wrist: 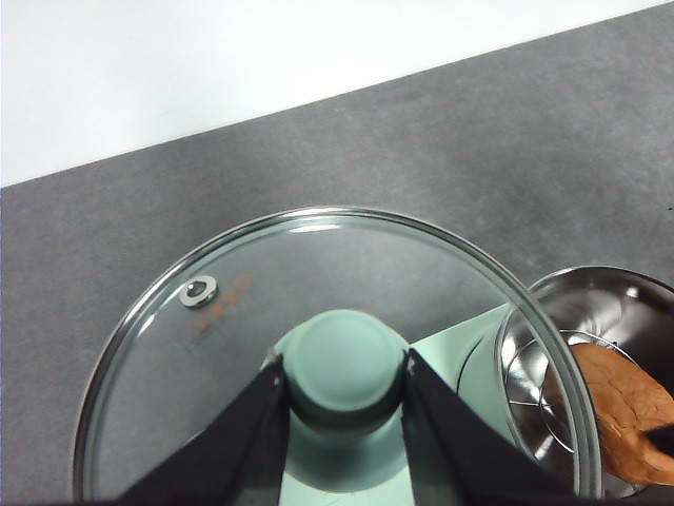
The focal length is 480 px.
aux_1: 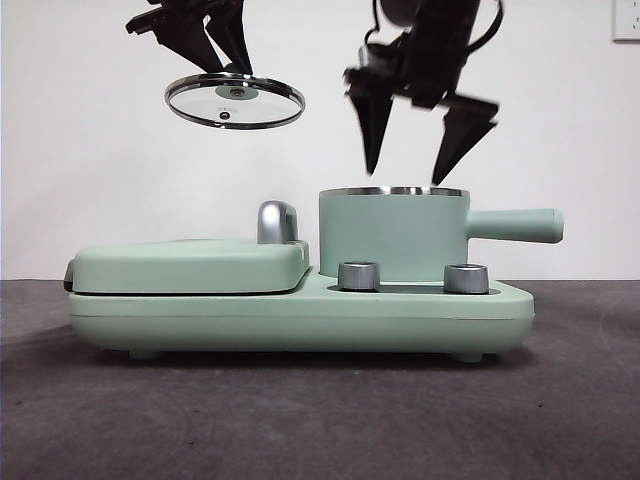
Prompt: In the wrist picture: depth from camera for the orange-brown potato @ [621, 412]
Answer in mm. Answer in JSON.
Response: {"estimate_mm": 267}

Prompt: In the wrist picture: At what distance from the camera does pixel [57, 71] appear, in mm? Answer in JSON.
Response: {"estimate_mm": 397}

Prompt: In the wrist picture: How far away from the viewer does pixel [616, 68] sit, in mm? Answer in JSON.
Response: {"estimate_mm": 624}

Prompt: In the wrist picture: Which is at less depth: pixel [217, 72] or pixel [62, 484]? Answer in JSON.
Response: {"estimate": "pixel [62, 484]"}

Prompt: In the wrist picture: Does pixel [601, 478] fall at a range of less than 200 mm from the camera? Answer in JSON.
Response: {"estimate": true}

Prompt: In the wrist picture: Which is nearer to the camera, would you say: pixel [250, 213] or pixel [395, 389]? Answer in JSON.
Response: {"estimate": "pixel [395, 389]"}

